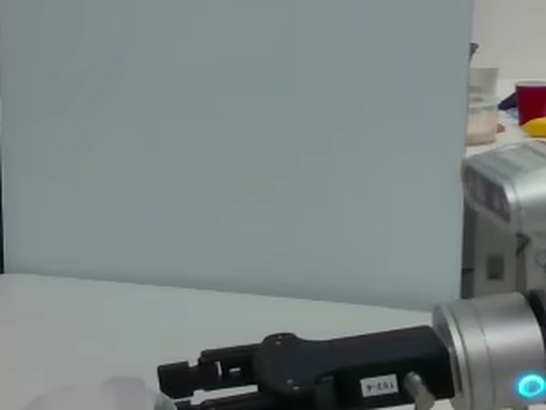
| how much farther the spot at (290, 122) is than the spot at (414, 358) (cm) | 35.6 |
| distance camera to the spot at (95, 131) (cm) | 92.9 |
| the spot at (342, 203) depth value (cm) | 90.3 |
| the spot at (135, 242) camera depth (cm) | 94.7 |
